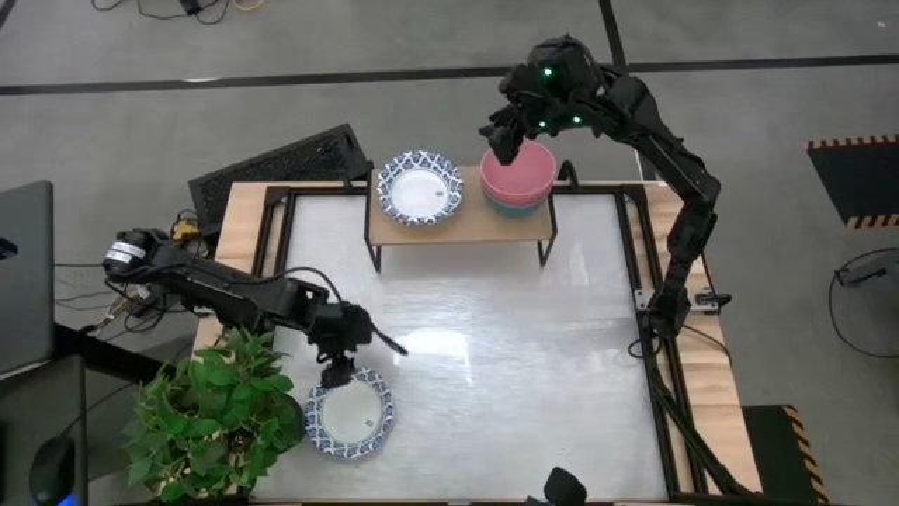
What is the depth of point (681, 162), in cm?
62.6
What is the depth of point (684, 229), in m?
0.681
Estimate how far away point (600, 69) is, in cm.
62.9
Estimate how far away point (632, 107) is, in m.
0.589
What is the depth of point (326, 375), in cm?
82.5
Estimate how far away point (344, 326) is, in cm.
75.1
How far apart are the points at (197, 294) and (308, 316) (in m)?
0.228
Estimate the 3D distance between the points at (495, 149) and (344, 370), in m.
0.477
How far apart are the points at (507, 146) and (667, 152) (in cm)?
22.6
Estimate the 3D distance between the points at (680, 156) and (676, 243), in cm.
15.3
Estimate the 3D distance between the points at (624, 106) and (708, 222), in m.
0.260
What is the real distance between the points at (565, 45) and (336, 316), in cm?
53.7
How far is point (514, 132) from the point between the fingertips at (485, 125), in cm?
10.4
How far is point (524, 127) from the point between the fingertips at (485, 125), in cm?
10.5
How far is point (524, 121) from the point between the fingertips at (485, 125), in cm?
10.8
